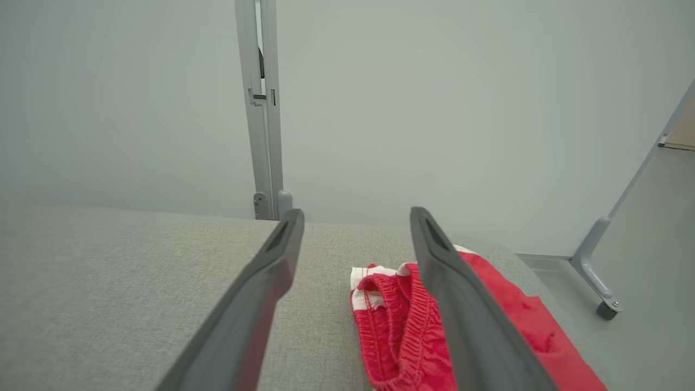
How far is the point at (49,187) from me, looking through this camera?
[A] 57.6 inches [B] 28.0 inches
[B]
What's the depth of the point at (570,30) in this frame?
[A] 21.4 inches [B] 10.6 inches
[A]
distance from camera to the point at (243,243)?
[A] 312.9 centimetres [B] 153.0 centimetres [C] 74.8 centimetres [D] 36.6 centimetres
[D]
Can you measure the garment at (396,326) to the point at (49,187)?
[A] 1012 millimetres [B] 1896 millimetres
[A]
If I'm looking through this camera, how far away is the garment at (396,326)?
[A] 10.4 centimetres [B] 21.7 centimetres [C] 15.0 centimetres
[B]
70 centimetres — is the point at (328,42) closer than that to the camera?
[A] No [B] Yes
[B]
